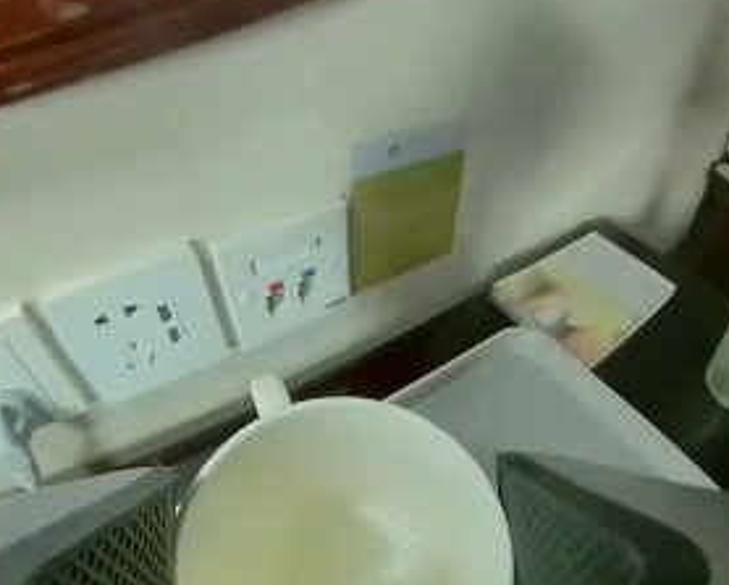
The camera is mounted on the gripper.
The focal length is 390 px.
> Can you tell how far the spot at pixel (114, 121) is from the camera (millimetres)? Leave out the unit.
146
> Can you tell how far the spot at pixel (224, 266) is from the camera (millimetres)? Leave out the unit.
216
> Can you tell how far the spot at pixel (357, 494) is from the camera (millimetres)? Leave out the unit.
102
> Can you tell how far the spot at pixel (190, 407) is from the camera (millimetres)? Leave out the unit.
273
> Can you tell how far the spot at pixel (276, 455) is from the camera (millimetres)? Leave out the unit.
98
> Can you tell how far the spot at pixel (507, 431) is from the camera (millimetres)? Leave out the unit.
264
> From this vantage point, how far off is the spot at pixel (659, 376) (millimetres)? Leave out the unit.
307
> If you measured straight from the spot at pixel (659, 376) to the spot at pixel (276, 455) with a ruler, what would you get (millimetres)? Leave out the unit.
353
